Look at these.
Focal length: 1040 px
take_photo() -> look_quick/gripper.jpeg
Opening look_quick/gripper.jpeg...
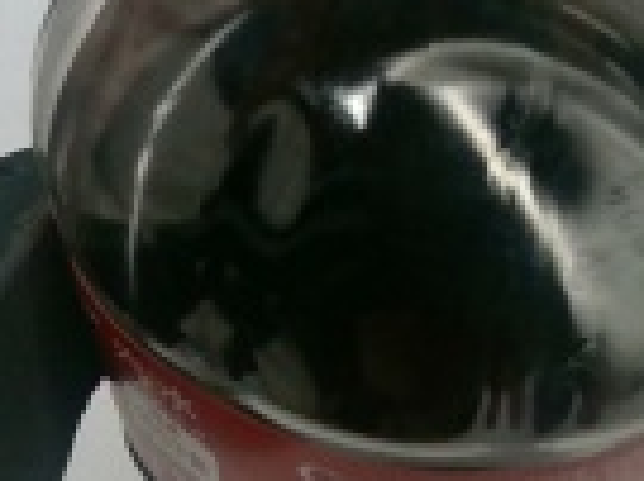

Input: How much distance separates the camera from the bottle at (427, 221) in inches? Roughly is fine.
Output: 3
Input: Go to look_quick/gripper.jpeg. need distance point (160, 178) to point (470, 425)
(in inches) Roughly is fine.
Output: 1
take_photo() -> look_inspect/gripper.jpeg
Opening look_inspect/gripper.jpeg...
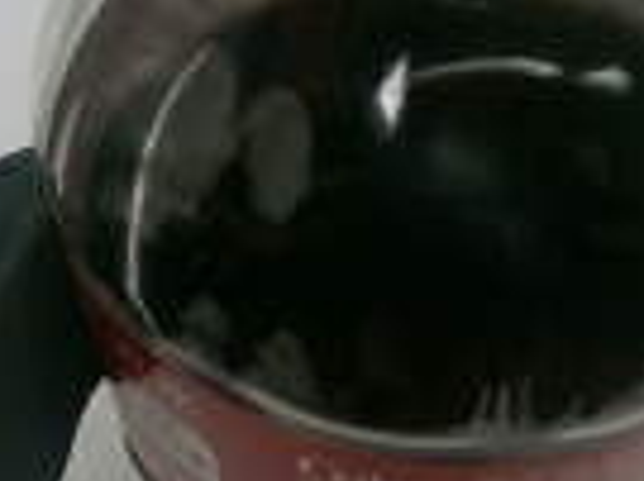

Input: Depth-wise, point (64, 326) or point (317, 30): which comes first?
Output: point (317, 30)
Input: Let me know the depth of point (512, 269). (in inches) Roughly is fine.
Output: 3
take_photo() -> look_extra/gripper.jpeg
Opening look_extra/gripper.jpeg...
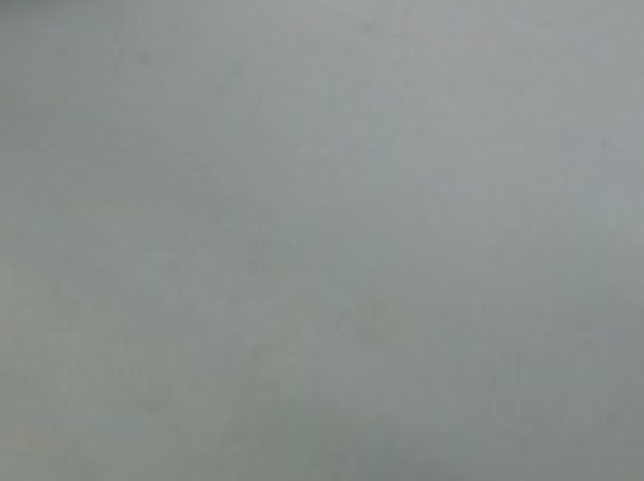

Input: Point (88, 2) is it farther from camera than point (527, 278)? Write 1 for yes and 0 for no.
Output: 1
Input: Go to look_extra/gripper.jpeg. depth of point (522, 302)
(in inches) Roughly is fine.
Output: 6
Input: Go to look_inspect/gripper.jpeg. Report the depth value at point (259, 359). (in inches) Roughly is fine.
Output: 3
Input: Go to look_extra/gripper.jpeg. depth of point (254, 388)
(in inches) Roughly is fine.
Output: 6
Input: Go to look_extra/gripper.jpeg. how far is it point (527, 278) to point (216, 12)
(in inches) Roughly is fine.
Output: 3
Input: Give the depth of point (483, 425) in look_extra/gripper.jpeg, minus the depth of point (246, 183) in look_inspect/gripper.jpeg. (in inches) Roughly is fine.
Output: 3
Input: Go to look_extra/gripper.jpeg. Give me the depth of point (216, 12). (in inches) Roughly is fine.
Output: 8
